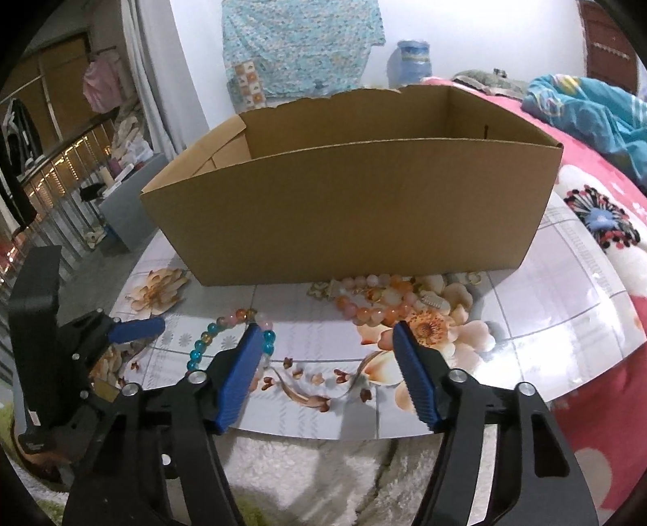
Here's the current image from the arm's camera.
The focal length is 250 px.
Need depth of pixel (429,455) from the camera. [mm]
It's about 99mm away.

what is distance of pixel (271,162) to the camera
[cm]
Roughly 12.7cm.

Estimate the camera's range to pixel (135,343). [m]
Maybe 0.189m.

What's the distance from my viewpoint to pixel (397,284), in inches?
The camera is 7.2in from pixel (397,284).

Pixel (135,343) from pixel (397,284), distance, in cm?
Around 25.2cm.

